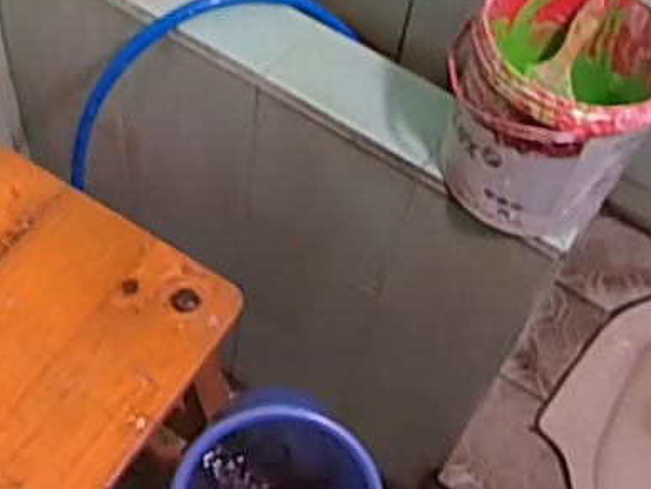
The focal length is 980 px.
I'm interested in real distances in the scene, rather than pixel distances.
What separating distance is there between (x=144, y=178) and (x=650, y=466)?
107.0 cm

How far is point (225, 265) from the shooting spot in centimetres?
144.4

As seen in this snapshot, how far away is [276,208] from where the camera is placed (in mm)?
1266

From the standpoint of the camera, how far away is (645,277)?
1.758 m

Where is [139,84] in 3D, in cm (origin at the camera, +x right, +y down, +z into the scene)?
(-23.2, -20.0, 120.3)

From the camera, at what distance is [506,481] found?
5.155 feet

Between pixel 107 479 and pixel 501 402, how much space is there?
952 mm

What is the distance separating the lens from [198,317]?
84.5cm

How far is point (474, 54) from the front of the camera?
2.865ft

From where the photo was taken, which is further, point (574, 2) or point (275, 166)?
point (275, 166)

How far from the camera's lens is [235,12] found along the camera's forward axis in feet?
3.646

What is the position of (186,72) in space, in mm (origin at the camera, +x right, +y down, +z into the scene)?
(-161, -199, 1116)

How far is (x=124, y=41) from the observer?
1135 mm

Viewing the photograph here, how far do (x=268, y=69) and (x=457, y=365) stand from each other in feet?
1.608

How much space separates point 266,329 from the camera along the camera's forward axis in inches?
61.28

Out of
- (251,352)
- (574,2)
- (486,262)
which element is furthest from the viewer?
(251,352)

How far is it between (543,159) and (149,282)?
371mm

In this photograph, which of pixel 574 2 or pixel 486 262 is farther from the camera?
pixel 486 262

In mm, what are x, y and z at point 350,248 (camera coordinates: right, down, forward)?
(31, 4, 1238)

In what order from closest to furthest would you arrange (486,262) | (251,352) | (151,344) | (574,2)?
1. (151,344)
2. (574,2)
3. (486,262)
4. (251,352)

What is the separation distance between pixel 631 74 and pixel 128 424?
0.573 meters

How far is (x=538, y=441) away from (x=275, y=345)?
0.442 meters
